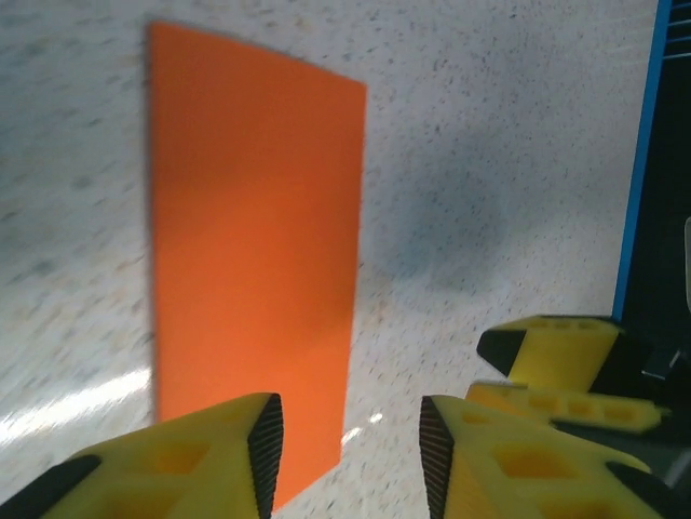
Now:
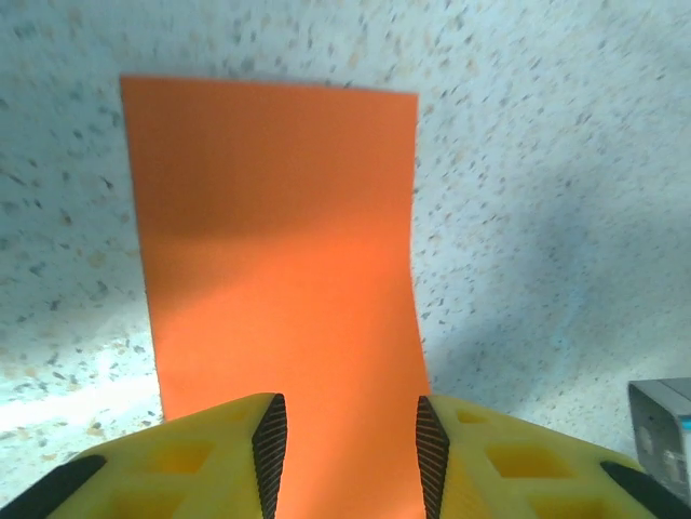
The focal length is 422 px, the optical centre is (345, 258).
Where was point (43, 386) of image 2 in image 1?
out of view
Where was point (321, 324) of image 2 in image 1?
[192, 301]
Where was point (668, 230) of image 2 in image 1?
[553, 161]
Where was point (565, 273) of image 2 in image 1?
[453, 215]
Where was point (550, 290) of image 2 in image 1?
[440, 233]
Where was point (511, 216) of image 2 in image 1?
[381, 168]
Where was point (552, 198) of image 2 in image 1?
[423, 145]
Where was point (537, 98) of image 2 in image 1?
[384, 49]
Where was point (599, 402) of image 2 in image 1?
hidden
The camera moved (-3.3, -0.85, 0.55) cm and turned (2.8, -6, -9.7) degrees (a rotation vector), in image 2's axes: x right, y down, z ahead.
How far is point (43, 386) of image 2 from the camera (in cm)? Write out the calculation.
Match in image 1: out of view, so can't triangulate
Estimated depth ≈ 10.5 cm
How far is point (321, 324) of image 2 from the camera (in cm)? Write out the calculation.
Match in image 1: (192, 301)
Lens distortion: small
With the camera's turn undone = (192, 301) rotated by (-2.8, 6, 9.7) degrees = (233, 298)
Parallax in x = 233 − 321 = -88 px
Pixels from centre = 233 − 345 = -112 px
Depth = (focal length × move right − pixels from centre × move ahead) / parallax = (422 × (-3.3) − (-112) × 0.55) / (-88) = (-1392.6 − (-61.6)) / (-88) = -1331 / (-88) = 15.1 cm
